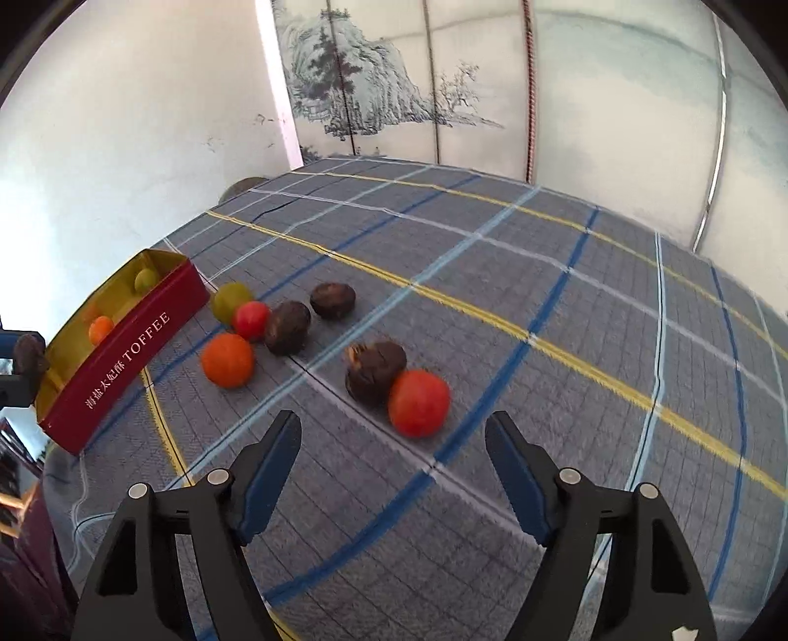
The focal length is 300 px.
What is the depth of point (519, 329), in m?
0.201
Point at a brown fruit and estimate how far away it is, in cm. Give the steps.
Location: (375, 370)
Opposite edges: (346, 370), (398, 376)
Size in the image = √((398 − 346)² + (376 − 370)²) = 52 px
Actual size ≈ 2.8 cm
Depth = focal length × actual size / size in the image = 300 × 2.8 / 52 = 16.2 cm
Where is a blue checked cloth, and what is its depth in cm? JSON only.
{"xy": [542, 306], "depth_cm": 21.5}
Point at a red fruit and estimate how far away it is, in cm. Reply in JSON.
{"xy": [419, 403], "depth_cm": 14.1}
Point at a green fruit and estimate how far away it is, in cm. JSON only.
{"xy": [230, 301], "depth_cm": 21.8}
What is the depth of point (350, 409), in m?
0.173
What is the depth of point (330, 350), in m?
0.207
